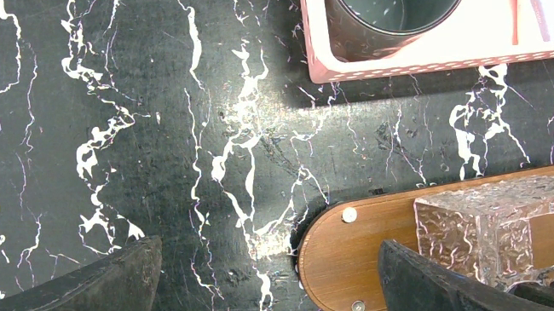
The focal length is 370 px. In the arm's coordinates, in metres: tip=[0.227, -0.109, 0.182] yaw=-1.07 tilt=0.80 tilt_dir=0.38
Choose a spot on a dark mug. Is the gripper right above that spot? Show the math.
Dark mug: pixel (377, 30)
Going straight down, the gripper lands at: (247, 208)
Offset right in the picture ≈ 0.074 m
Offset up in the picture ≈ 0.116 m
Picture right, in the arm's axes = (cos(yaw), sin(yaw)) = (cos(-1.07), sin(-1.07)) = (0.480, -0.877)
Picture up, in the arm's axes = (-sin(yaw), cos(yaw)) = (0.877, 0.480)
Move = offset right × picture right + offset up × picture up = 0.074 × (0.480, -0.877) + 0.116 × (0.877, 0.480) = (0.137, -0.009) m
Goal = tip + move = (0.227, -0.109) + (0.137, -0.009) = (0.364, -0.118) m
Distance to move = √(0.137² + (-0.009)²) = 0.137 m
Lined up (within 0.02 m)? 0.137 ≥ 0.02, so no
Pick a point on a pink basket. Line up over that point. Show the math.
Pink basket: pixel (472, 40)
Going straight down, the gripper lands at: (247, 208)
Offset right in the picture ≈ 0.195 m
Offset up in the picture ≈ 0.146 m
Picture right, in the arm's axes = (cos(yaw), sin(yaw)) = (cos(-1.07), sin(-1.07)) = (0.480, -0.877)
Picture up, in the arm's axes = (-sin(yaw), cos(yaw)) = (0.877, 0.480)
Move = offset right × picture right + offset up × picture up = 0.195 × (0.480, -0.877) + 0.146 × (0.877, 0.480) = (0.222, -0.101) m
Goal = tip + move = (0.227, -0.109) + (0.222, -0.101) = (0.449, -0.210) m
Distance to move = √(0.222² + (-0.101)²) = 0.244 m
Already lined up (within 0.02 m)? 0.244 ≥ 0.02, so no
